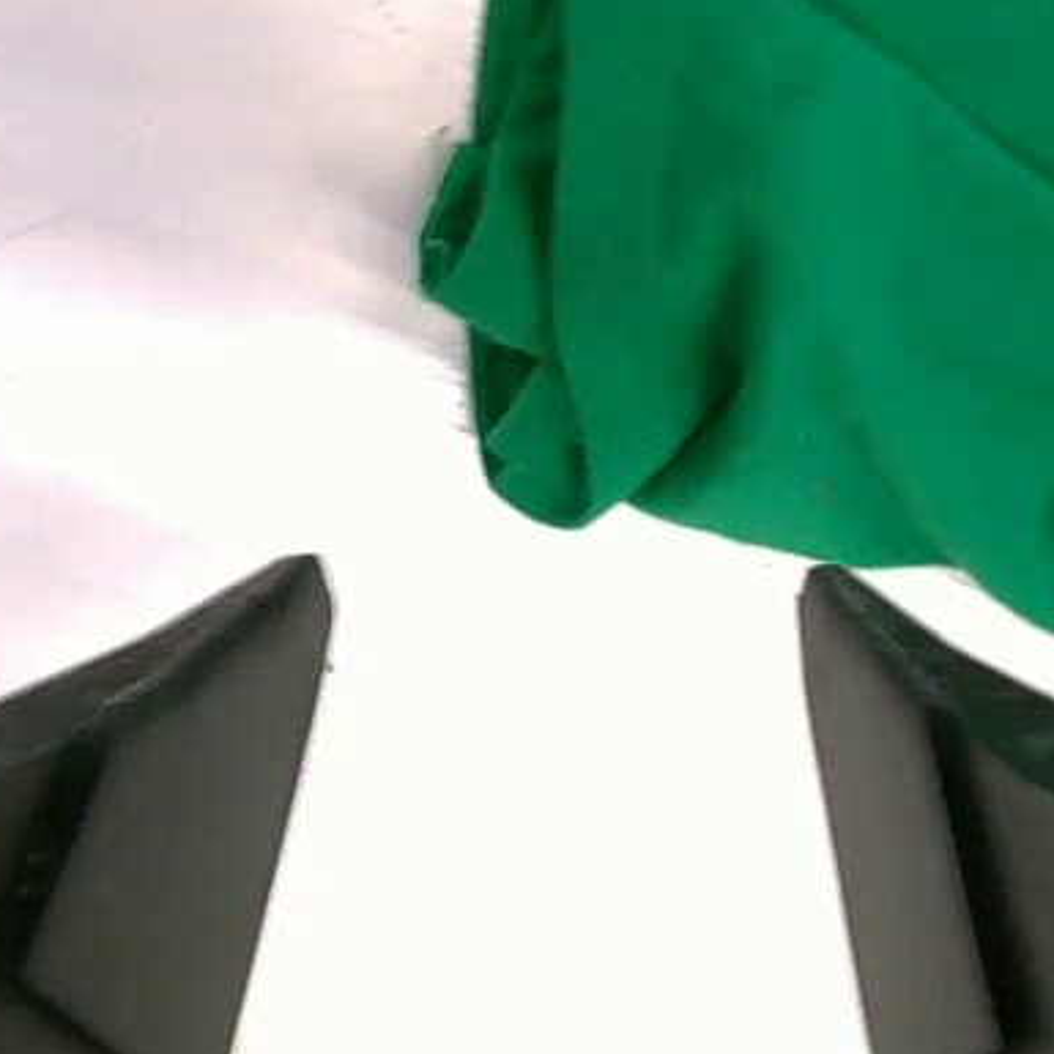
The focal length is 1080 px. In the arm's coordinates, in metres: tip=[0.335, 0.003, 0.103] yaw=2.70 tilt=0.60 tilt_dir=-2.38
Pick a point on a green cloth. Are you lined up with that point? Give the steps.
Green cloth: at (981, 182)
Going straight down, the gripper lands at: (486, 430)
Gap right in the image ≈ 0.105 m
Gap up in the image ≈ 0.046 m
Image right, in the arm's axes = (cos(yaw), sin(yaw)) = (cos(2.70), sin(2.70)) = (-0.904, 0.427)
Image up, in the arm's axes = (-sin(yaw), cos(yaw)) = (-0.427, -0.904)
Move = gap right × image right + gap up × image up = 0.105 × (-0.904, 0.427) + 0.046 × (-0.427, -0.904) = (-0.115, 0.003) m
New position = tip + move = (0.335, 0.003) + (-0.115, 0.003) = (0.220, 0.006) m
Length of the move = √((-0.115)² + 0.003²) = 0.115 m
Lined up (within 0.02 m)? 0.115 ≥ 0.02, so no
